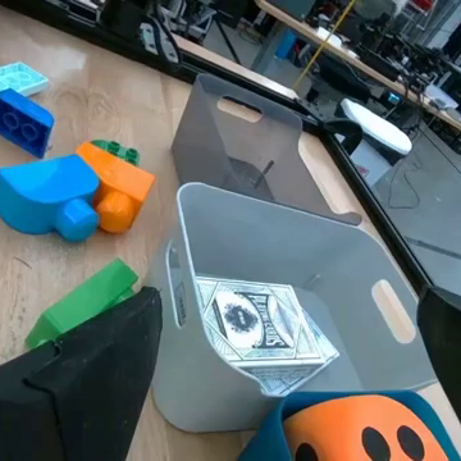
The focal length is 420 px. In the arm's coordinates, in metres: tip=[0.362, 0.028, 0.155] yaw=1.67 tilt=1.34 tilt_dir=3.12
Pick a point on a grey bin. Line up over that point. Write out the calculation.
Grey bin: pixel (242, 238)
Where the gripper would land: below the picture
Gap right in the picture ≈ 0.036 m
Gap up in the picture ≈ 0.181 m
Picture right, in the arm's axes = (cos(yaw), sin(yaw)) = (cos(1.67), sin(1.67)) = (-0.099, 0.995)
Picture up, in the arm's axes = (-sin(yaw), cos(yaw)) = (-0.995, -0.099)
Move = gap right × picture right + gap up × picture up = 0.036 × (-0.099, 0.995) + 0.181 × (-0.995, -0.099) = (-0.184, 0.018) m
Target = tip + move = (0.362, 0.028) + (-0.184, 0.018) = (0.178, 0.046) m
Distance to move = √((-0.184)² + 0.018²) = 0.185 m
Lined up to begin with (within 0.02 m)? 0.185 ≥ 0.02, so no
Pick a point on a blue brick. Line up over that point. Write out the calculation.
Blue brick: pixel (21, 121)
Where the gripper would land: below the picture
Gap right in the picture ≈ -0.152 m
Gap up in the picture ≈ 0.233 m
Picture right, in the arm's axes = (cos(yaw), sin(yaw)) = (cos(1.67), sin(1.67)) = (-0.099, 0.995)
Picture up, in the arm's axes = (-sin(yaw), cos(yaw)) = (-0.995, -0.099)
Move = gap right × picture right + gap up × picture up = -0.152 × (-0.099, 0.995) + 0.233 × (-0.995, -0.099) = (-0.217, -0.174) m
Target = tip + move = (0.362, 0.028) + (-0.217, -0.174) = (0.145, -0.146) m
Distance to move = √((-0.217)² + (-0.174)²) = 0.278 m
Lined up to begin with (within 0.02 m)? 0.278 ≥ 0.02, so no
